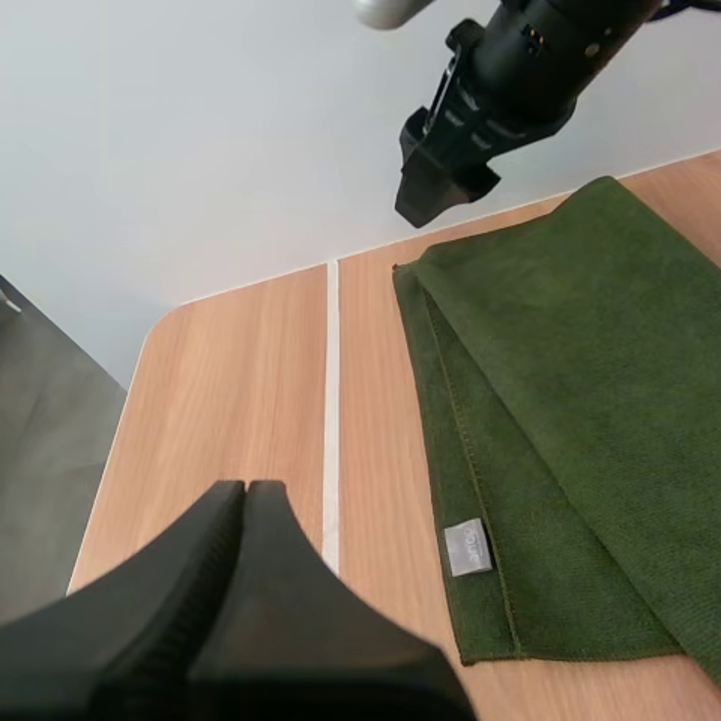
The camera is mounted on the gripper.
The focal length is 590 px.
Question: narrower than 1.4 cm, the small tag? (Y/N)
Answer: N

